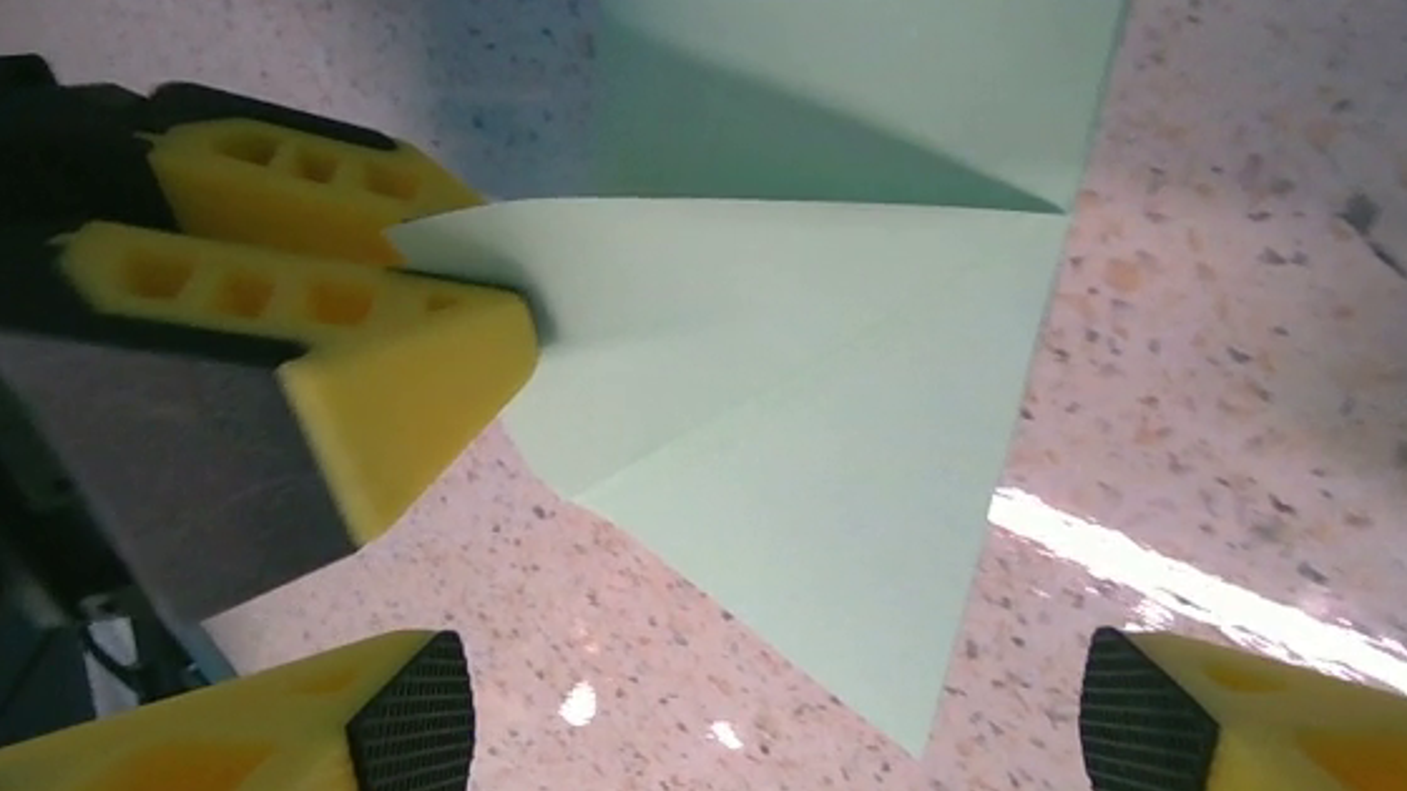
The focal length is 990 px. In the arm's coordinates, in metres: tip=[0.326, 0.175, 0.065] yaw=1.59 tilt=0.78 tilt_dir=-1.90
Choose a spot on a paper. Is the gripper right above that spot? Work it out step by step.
Paper: pixel (885, 382)
Spot straight below the gripper: (1063, 498)
Offset right in the picture: about -0.031 m
Offset up in the picture: about 0.011 m
Picture right, in the arm's axes = (cos(yaw), sin(yaw)) = (cos(1.59), sin(1.59)) = (-0.019, 1.000)
Picture up, in the arm's axes = (-sin(yaw), cos(yaw)) = (-1.000, -0.019)
Move = offset right * picture right + offset up * picture up = -0.031 * (-0.019, 1.000) + 0.011 * (-1.000, -0.019) = (-0.010, -0.031) m
Goal = tip + move = (0.326, 0.175) + (-0.010, -0.031) = (0.316, 0.144) m
Length of the move = sqrt((-0.010)^2 + (-0.031)^2) = 0.033 m
Lined up (within 0.02 m)? 0.033 >= 0.02, so no
